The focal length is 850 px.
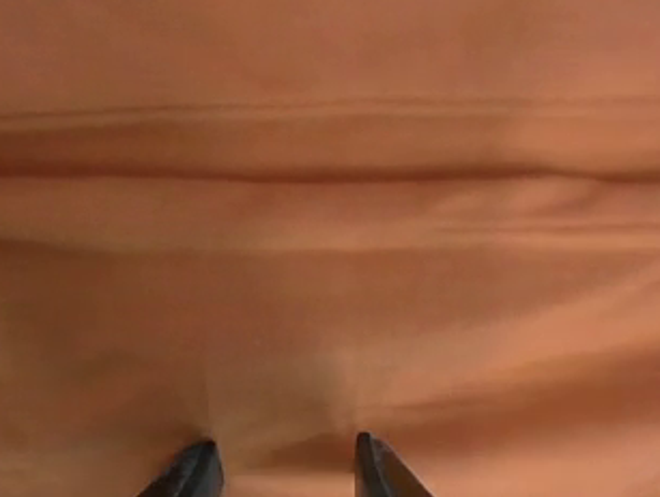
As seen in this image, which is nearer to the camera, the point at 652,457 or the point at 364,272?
the point at 364,272

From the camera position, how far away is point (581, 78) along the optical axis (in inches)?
5.41

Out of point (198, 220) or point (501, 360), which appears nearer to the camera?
point (198, 220)

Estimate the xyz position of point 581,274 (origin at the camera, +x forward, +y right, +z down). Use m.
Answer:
(0.151, 0.044, 0.005)

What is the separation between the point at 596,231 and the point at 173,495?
85 mm

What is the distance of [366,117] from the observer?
0.427 ft

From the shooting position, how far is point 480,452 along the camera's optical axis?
16.4 cm

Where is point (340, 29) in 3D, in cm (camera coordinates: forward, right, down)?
(12.4, 0.1, -3.0)

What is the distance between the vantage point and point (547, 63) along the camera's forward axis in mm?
135

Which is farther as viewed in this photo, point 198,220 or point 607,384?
point 607,384

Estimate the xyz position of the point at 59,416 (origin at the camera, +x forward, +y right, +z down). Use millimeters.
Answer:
(135, -45, 28)

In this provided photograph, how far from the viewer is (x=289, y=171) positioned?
13.0cm

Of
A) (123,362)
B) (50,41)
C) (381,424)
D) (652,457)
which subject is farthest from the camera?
(652,457)

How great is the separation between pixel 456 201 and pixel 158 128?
4.9cm

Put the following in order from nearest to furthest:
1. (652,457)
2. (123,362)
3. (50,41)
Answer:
(50,41), (123,362), (652,457)

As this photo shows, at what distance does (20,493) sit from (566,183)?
0.11 m

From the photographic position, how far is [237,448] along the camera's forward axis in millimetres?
148

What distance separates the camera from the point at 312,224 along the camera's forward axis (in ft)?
0.44

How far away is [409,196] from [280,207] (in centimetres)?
2.1

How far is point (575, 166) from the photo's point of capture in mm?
146

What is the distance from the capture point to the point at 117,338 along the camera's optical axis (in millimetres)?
133
